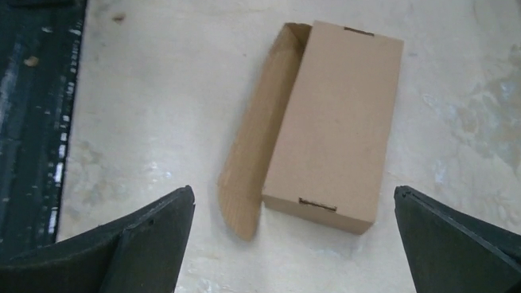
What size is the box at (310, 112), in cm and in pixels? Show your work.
True size ≈ 18.4 cm
Edge pixels: (294, 215), (325, 23)
Size in pixels = √((325 − 294)² + (215 − 23)²) = 194 px
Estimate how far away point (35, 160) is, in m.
0.325
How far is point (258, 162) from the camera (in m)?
0.317
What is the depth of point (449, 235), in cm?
9.7
